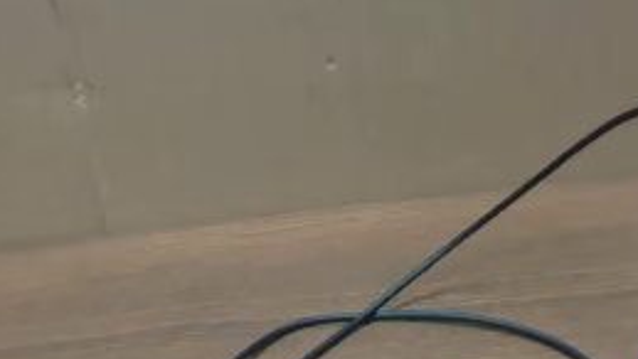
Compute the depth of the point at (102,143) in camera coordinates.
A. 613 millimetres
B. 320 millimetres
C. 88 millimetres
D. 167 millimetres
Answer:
A.
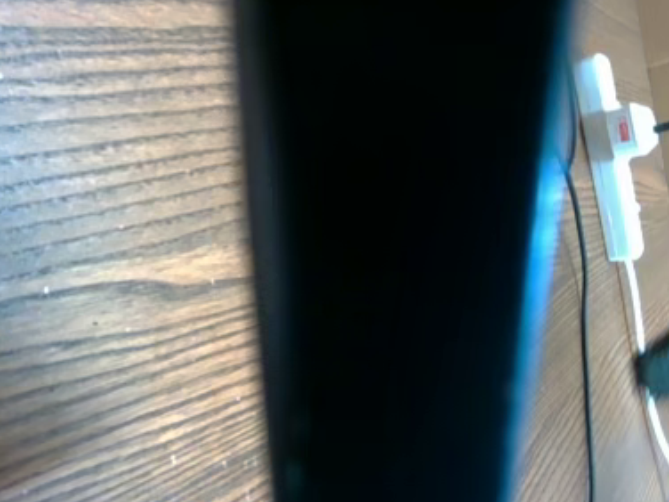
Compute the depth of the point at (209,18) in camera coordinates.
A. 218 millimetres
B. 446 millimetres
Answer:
A.
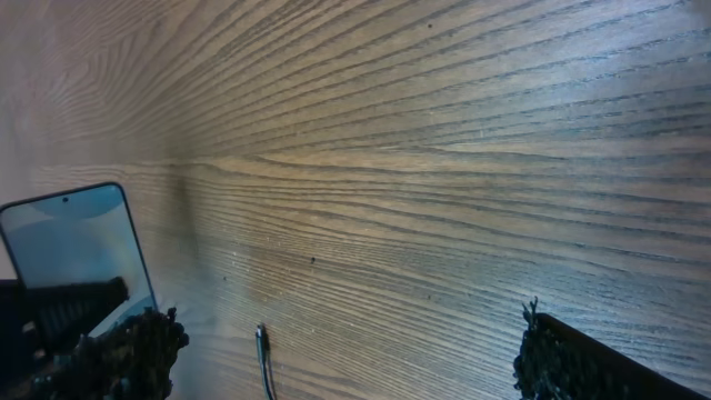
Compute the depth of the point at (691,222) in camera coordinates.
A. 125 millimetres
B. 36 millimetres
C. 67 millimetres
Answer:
A.
